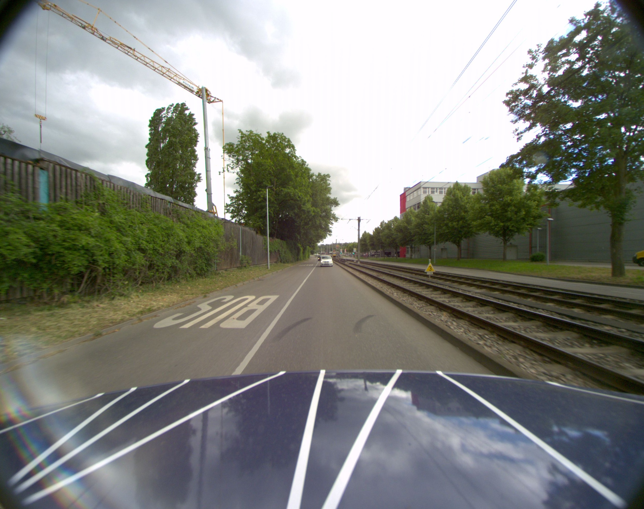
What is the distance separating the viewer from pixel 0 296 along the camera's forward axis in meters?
4.20

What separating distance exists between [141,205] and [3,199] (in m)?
3.37

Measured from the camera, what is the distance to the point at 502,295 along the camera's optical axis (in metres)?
8.37

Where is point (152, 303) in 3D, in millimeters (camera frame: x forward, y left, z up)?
(6926, 5219, -1412)

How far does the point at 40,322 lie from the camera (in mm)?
4589

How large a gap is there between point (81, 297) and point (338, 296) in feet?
24.7

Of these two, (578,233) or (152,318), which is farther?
(578,233)

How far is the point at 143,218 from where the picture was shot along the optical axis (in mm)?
7580

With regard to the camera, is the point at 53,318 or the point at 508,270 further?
the point at 508,270

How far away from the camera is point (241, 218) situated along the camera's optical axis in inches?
1587

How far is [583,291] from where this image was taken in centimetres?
1068

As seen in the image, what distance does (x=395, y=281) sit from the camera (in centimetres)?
1386

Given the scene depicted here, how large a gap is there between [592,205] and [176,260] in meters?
22.1

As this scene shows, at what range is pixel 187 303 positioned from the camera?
760cm

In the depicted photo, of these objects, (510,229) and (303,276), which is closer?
(303,276)

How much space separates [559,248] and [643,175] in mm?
18902

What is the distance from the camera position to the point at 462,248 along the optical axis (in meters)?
47.1

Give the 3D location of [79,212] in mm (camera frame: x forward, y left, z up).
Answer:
(5654, 6094, 1102)

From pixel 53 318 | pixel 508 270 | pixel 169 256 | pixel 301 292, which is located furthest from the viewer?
pixel 508 270

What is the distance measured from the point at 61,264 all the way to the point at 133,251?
1.78 metres

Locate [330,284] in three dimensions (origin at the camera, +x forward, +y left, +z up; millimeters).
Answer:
(12527, -411, -1536)

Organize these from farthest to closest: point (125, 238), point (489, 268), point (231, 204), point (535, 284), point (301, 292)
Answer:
point (231, 204)
point (489, 268)
point (535, 284)
point (301, 292)
point (125, 238)

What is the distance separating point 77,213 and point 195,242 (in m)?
4.20
